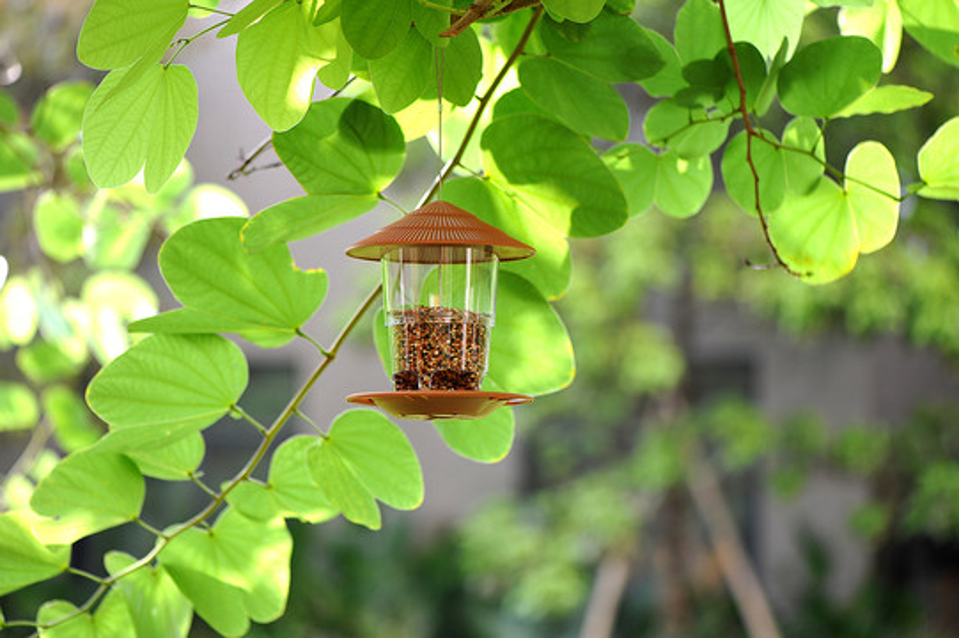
A grasp on the green leaf at (234, 282) requires a jaw opening of about 0.10m.
The photo places the green leaf at (234, 282) at a depth of 1.41m.
The longest visible dimension of the green leaf at (234, 282) is 0.15m.
Measured from the camera, the orange feeder lid is 1.33m away.
From the look of it, the feeder base is 1.36m from the camera.
The real-world length of the orange feeder lid comes to approximately 0.17m.
At its longest, the feeder base measures roughly 0.17m.
